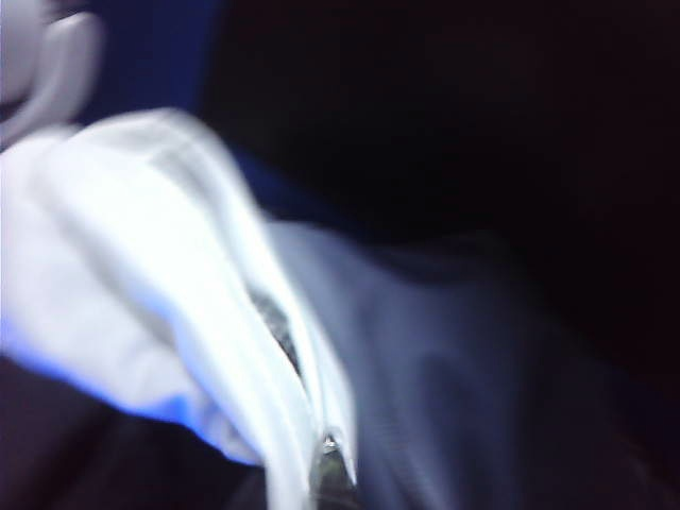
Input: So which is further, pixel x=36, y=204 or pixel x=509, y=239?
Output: Pixel x=509, y=239
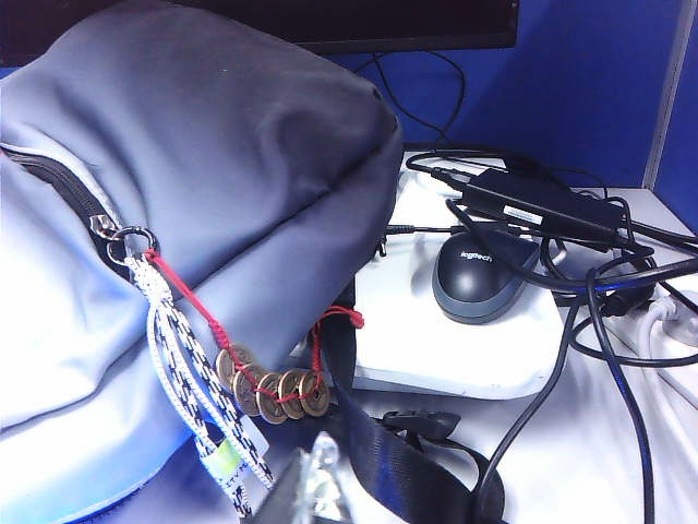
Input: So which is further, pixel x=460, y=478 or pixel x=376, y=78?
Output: Pixel x=376, y=78
